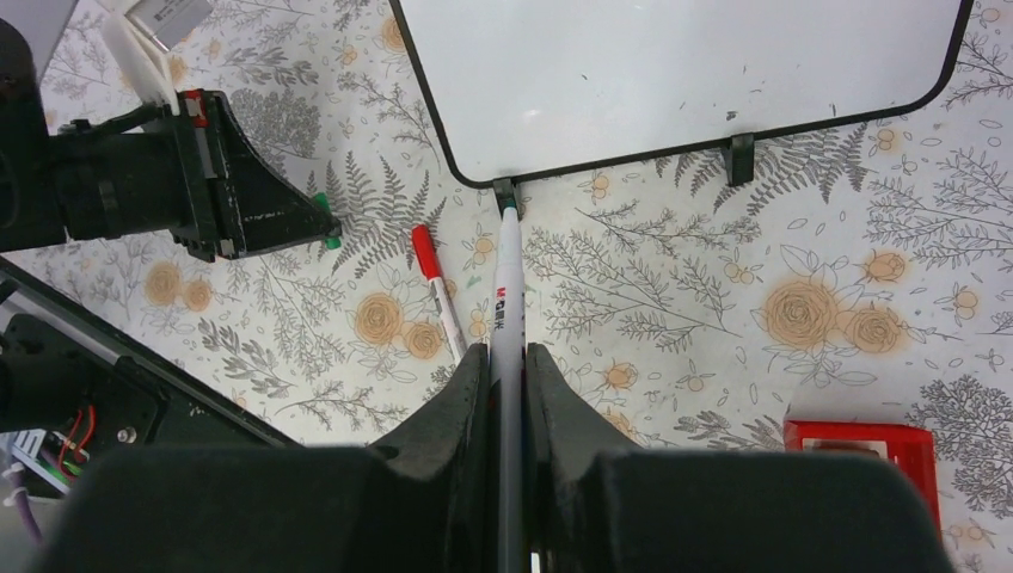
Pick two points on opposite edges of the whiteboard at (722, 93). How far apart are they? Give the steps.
Real span ≈ 30.0 cm
Edges: (424, 93), (937, 93)
Span in the image = 937 - 424 = 513 px
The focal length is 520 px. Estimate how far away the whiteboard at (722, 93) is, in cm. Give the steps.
Depth = focal length * real span / span in the image = 520 * 30.0 / 513 = 30.4 cm
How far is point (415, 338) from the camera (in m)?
0.38
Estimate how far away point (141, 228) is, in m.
0.29
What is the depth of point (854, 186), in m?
0.32
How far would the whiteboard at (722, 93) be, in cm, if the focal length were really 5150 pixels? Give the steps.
Depth = focal length * real span / span in the image = 5150 * 30.0 / 513 = 301.2 cm
